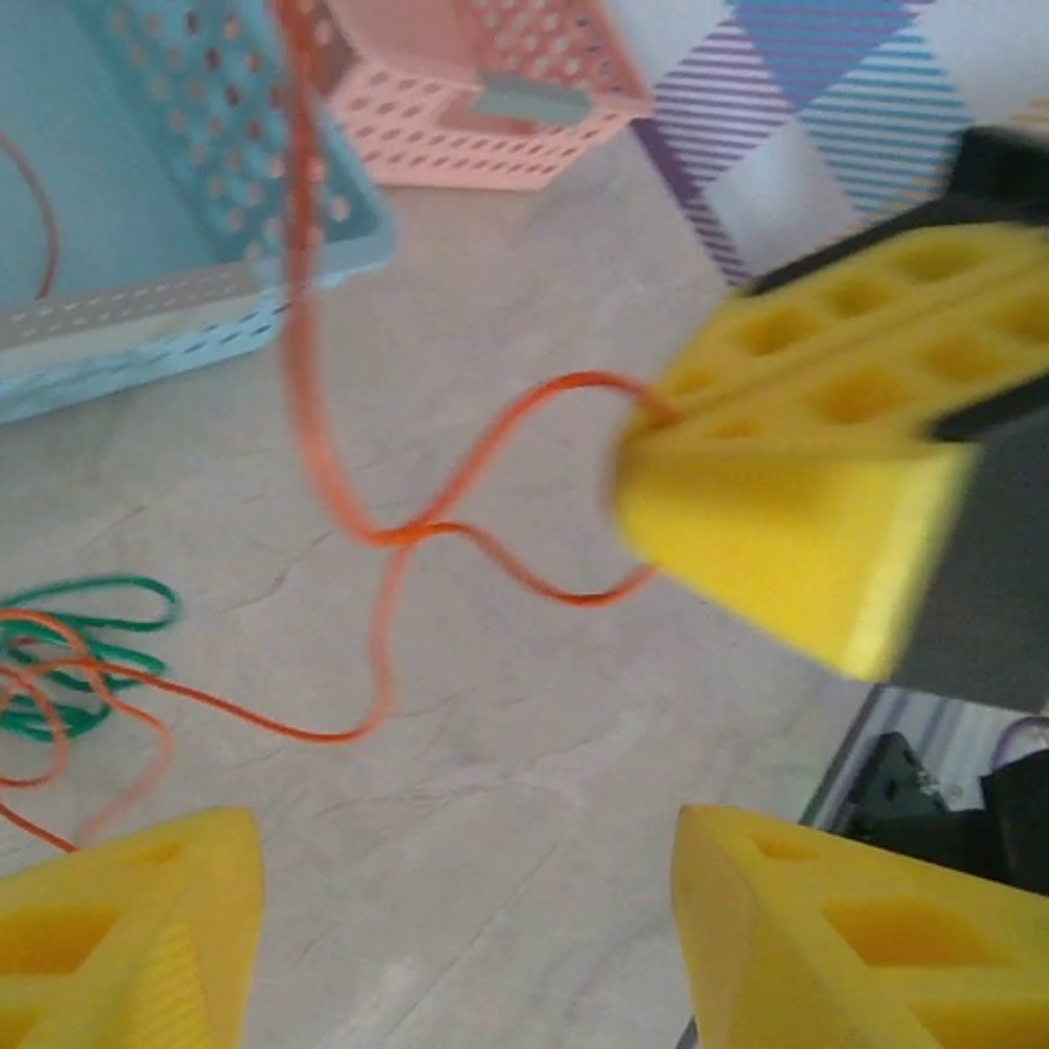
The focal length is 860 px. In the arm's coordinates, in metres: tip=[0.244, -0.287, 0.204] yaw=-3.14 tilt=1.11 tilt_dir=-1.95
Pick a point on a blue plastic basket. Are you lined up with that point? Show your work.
Blue plastic basket: at (138, 103)
Where the gripper would land if it went straight down: (37, 949)
Gap right in the picture ≈ -0.036 m (as if seen from straight overhead; perspective puts the point's pixel right of the landing spot)
Gap up in the picture ≈ 0.293 m
Picture right, in the arm's axes = (cos(yaw), sin(yaw)) = (cos(-3.14), sin(-3.14)) = (-1.000, -0.002)
Picture up, in the arm's axes = (-sin(yaw), cos(yaw)) = (0.002, -1.000)
Move = gap right × picture right + gap up × picture up = -0.036 × (-1.000, -0.002) + 0.293 × (0.002, -1.000) = (0.037, -0.293) m
Goal = tip + move = (0.244, -0.287) + (0.037, -0.293) = (0.281, -0.580) m
Length of the move = √(0.037² + (-0.293)²) = 0.295 m
Lined up (within 0.02 m)? 0.295 ≥ 0.02, so no
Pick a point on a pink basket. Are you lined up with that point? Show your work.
Pink basket: at (455, 92)
Where the gripper would land if it went straight down: (37, 949)
Gap right in the picture ≈ 0.070 m
Gap up in the picture ≈ 0.314 m
Picture right, in the arm's axes = (cos(yaw), sin(yaw)) = (cos(-3.14), sin(-3.14)) = (-1.000, -0.002)
Picture up, in the arm's axes = (-sin(yaw), cos(yaw)) = (0.002, -1.000)
Move = gap right × picture right + gap up × picture up = 0.070 × (-1.000, -0.002) + 0.314 × (0.002, -1.000) = (-0.069, -0.314) m
Goal = tip + move = (0.244, -0.287) + (-0.069, -0.314) = (0.175, -0.601) m
Length of the move = √((-0.069)² + (-0.314)²) = 0.321 m
Lined up (within 0.02 m)? 0.321 ≥ 0.02, so no
